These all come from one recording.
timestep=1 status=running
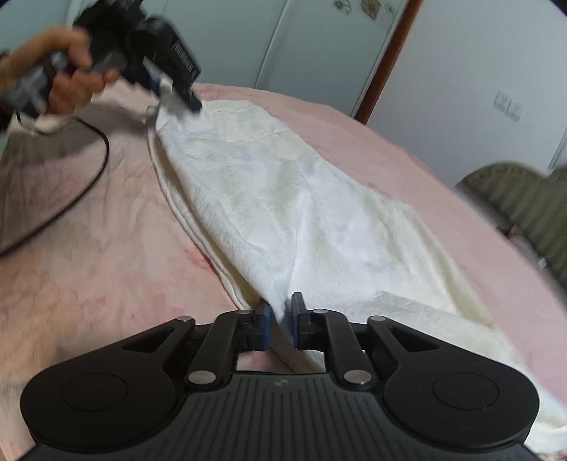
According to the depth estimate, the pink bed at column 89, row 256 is 14.0 cm from the camera.
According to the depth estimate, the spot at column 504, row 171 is 97.2 cm from the camera.
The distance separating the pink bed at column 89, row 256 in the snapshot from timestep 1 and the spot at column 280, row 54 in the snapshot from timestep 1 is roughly 112.2 cm.
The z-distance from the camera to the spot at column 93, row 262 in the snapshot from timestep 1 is 13.8 cm.
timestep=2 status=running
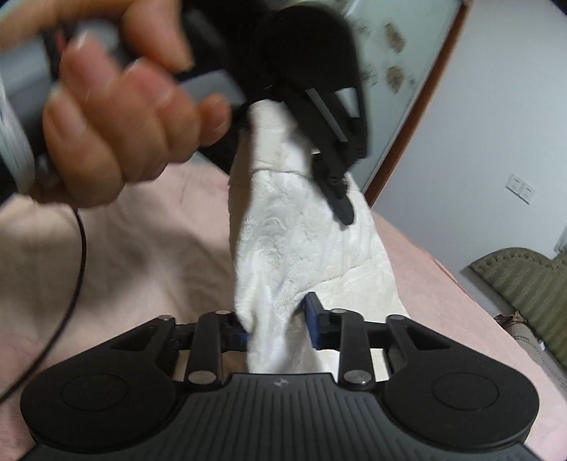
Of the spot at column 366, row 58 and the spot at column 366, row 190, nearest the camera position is the spot at column 366, row 58.
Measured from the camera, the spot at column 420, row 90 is 125.9 cm away.
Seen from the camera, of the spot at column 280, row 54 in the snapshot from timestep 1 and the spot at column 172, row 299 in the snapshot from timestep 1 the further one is the spot at column 280, row 54 in the snapshot from timestep 1.
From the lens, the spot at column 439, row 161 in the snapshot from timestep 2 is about 127.0 cm away.
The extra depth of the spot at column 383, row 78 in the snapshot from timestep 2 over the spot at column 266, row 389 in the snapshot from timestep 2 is 101.7 cm.
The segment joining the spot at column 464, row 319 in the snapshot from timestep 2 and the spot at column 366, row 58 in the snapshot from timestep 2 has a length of 111.1 cm.
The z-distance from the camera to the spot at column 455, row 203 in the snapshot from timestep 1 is 45.2 cm.
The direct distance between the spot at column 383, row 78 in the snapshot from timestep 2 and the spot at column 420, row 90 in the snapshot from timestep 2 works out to 40.2 cm.
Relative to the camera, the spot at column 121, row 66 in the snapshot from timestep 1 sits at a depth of 19.1 cm.
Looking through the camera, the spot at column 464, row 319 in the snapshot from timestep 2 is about 35.4 cm away.
